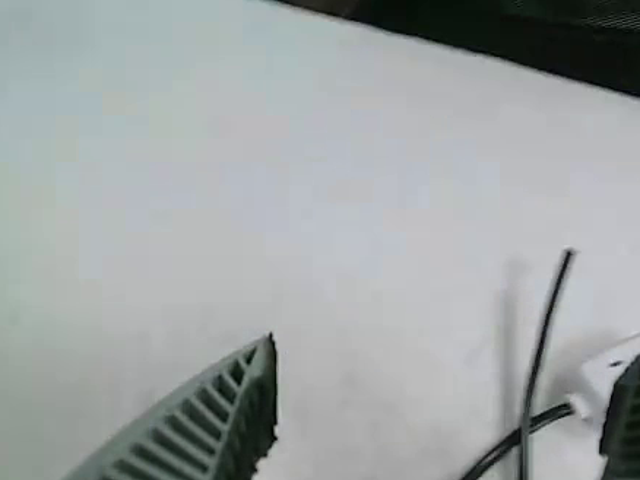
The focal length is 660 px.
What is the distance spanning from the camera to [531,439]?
285mm

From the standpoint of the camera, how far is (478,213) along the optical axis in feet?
1.248

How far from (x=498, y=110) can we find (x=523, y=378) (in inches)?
8.38

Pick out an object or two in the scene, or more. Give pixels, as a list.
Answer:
- socket (614, 369)

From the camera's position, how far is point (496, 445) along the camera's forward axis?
28.2cm

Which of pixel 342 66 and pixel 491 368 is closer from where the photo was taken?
pixel 491 368

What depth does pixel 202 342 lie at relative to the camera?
12.17 inches

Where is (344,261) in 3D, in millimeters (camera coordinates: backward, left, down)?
(-349, -13, 12)

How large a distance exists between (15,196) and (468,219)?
0.836ft

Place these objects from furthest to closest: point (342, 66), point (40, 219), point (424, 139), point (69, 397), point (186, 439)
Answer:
point (342, 66) → point (424, 139) → point (40, 219) → point (69, 397) → point (186, 439)

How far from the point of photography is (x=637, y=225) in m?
0.381

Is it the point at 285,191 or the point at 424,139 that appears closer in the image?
the point at 285,191

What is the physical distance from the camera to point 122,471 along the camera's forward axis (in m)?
0.090

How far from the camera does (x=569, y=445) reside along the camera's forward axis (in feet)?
0.933

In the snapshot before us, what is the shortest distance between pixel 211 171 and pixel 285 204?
52 millimetres

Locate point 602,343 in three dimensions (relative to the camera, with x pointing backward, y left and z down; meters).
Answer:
(-0.322, -0.137, 0.050)

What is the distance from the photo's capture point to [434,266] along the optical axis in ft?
1.149

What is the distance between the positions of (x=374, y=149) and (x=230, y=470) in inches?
13.15
